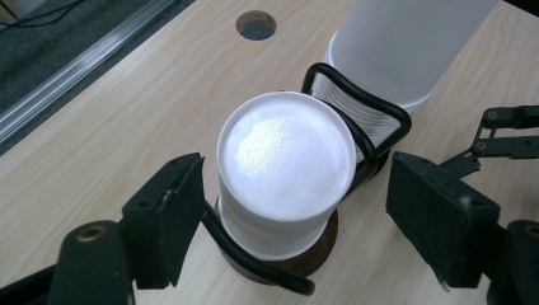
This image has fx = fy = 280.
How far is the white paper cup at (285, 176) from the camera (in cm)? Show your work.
Physical size ≈ 5.3 cm
Opposite edges: (220, 176), (352, 176)
Apparent size = 352 − 220 = 132 px
Depth = focal length × physical size / apparent size = 280 × 5.3 / 132 = 11.2 cm
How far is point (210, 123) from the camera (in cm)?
28.1
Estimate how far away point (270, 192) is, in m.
0.108
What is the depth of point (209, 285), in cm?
22.5
